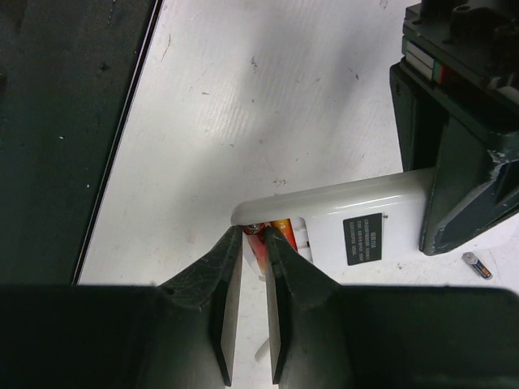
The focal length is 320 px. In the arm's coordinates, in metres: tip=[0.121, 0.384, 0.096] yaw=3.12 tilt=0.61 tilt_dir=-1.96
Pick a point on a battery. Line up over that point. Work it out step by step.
Battery: at (259, 229)
Where the gripper would land: (251, 233)
Offset right in the picture ≈ 0.002 m
Offset up in the picture ≈ 0.004 m
Picture right, in the arm's axes = (cos(yaw), sin(yaw)) = (cos(3.12), sin(3.12)) = (-1.000, 0.022)
Picture up, in the arm's axes = (-sin(yaw), cos(yaw)) = (-0.022, -1.000)
Move = offset right × picture right + offset up × picture up = 0.002 × (-1.000, 0.022) + 0.004 × (-0.022, -1.000) = (-0.002, -0.004) m
New position = tip + move = (0.121, 0.384) + (-0.002, -0.004) = (0.119, 0.380) m
Length of the move = √((-0.002)² + (-0.004)²) = 0.004 m
Lined up before moving (within 0.02 m)? 0.004 < 0.02, so yes
